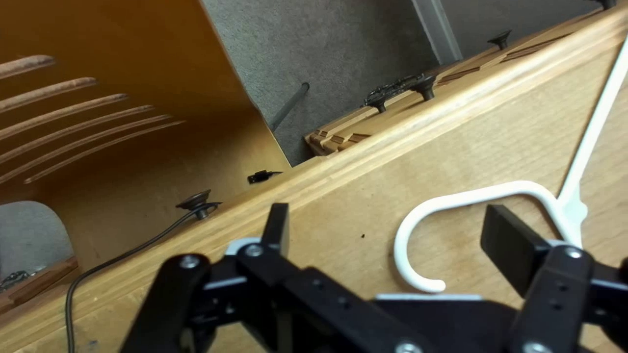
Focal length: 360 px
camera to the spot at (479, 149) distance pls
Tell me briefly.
It's roughly 21.8 centimetres from the lens.
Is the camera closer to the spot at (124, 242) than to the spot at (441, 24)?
Yes
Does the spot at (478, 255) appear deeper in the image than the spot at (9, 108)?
No
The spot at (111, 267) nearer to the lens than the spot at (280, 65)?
Yes
